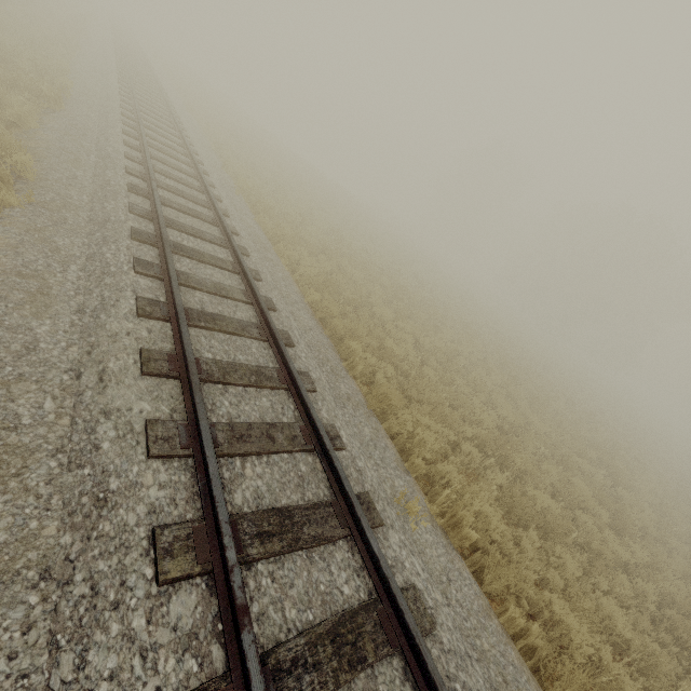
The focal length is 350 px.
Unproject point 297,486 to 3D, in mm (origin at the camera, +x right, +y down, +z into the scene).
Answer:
(-544, 1596, 3914)

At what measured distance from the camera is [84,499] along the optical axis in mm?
2740

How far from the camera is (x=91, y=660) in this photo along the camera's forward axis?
6.92 feet

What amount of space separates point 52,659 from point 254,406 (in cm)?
270

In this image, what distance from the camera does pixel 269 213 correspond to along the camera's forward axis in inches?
500

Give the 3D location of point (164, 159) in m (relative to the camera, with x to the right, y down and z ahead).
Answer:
(-5.29, -5.45, 10.10)

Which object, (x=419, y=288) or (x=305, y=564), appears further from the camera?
(x=419, y=288)

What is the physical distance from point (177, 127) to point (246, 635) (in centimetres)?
1705

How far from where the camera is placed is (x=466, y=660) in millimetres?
3498

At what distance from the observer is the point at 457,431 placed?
8.26 metres

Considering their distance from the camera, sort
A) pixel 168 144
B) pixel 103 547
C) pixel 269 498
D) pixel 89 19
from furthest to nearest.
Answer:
1. pixel 89 19
2. pixel 168 144
3. pixel 269 498
4. pixel 103 547

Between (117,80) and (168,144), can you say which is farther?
(117,80)

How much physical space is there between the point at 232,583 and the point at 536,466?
8.83 meters

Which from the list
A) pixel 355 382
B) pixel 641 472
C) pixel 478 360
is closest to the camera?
pixel 355 382

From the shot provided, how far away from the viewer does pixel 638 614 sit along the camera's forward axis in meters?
6.65

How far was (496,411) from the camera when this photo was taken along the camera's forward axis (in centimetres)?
1151

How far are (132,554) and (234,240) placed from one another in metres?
6.69

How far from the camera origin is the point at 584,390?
2733cm

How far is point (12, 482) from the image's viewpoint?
2.63 meters

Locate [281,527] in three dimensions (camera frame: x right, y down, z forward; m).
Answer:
(-0.62, 1.77, 3.36)

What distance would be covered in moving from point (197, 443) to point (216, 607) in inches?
56.4

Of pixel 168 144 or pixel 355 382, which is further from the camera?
pixel 168 144
